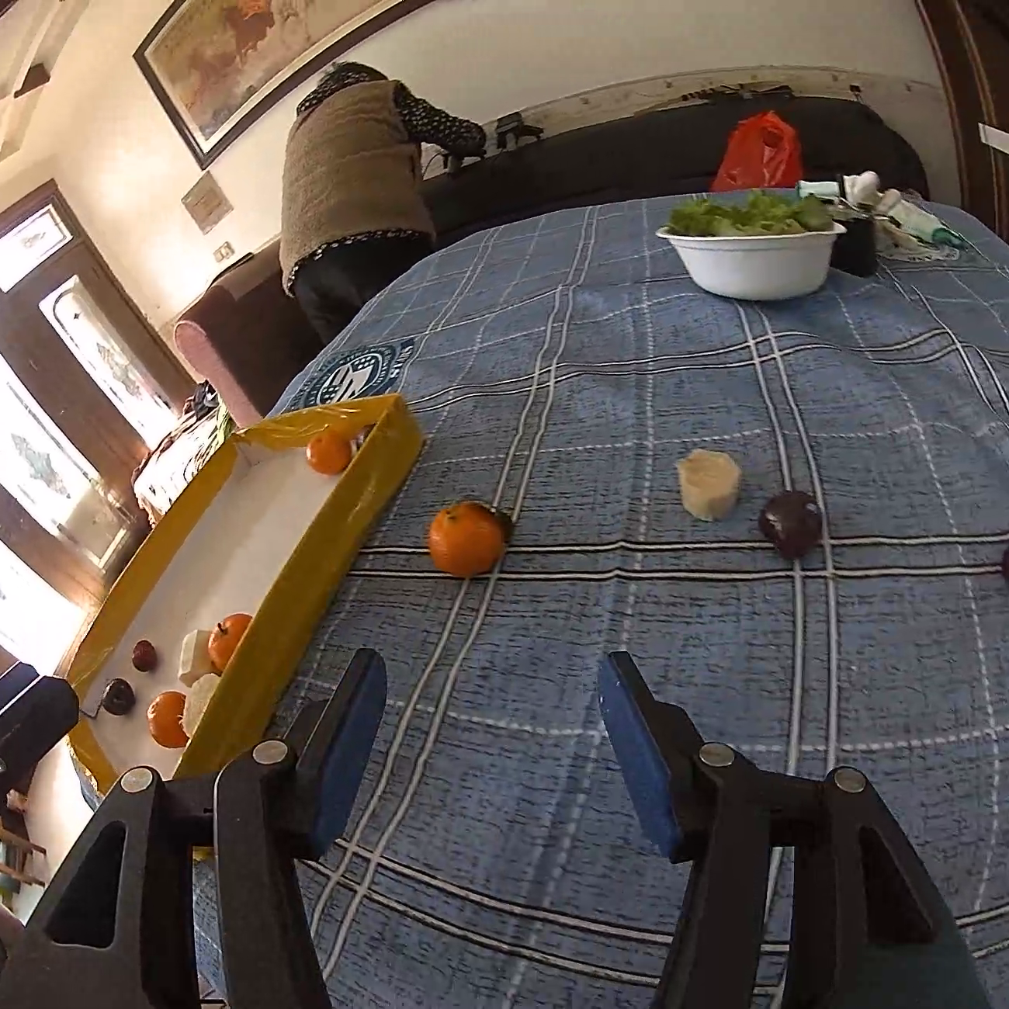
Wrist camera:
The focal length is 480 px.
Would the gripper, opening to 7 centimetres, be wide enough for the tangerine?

yep

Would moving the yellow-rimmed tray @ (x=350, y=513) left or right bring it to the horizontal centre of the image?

right

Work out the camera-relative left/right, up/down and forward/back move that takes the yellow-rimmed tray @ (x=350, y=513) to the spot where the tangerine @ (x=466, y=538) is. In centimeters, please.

7.1 centimetres to the right, 1.4 centimetres down, 4.9 centimetres back

